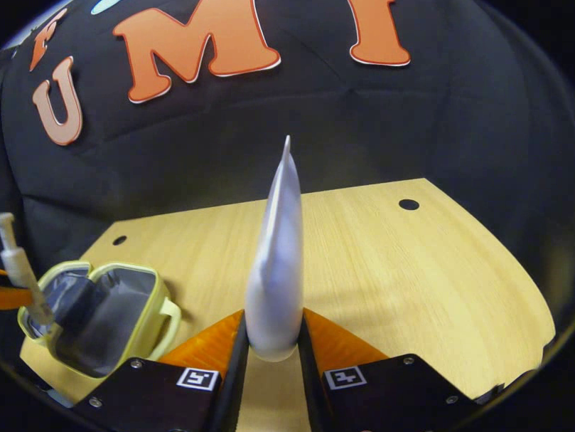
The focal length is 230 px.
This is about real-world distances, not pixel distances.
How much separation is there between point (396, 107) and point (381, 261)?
426mm

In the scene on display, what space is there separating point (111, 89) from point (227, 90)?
0.297 meters

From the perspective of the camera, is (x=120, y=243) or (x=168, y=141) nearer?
(x=168, y=141)

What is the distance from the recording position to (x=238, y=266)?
44.3 cm

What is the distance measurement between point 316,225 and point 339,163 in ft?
0.682

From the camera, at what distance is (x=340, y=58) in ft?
1.231

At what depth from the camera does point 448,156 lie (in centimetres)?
58.1

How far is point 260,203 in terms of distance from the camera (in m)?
0.649

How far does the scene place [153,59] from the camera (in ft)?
1.016

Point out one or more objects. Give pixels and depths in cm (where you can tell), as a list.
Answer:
- suitcase (103,313): 31.6 cm
- wooden table (380,270): 38.0 cm
- pale squeeze tube (277,256)

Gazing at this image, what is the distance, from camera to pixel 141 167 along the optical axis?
1.678 feet

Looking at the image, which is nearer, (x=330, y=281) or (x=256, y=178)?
(x=330, y=281)

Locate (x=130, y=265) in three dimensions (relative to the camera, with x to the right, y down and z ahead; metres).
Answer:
(-0.315, 0.116, 0.372)

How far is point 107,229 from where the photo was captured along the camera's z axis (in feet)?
2.082

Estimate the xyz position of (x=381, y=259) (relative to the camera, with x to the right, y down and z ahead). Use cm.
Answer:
(18.0, 9.3, 40.2)

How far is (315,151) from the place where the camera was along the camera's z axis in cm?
55.5

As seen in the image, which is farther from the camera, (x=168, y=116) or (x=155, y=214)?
(x=155, y=214)

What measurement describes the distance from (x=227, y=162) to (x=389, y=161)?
1.480 feet
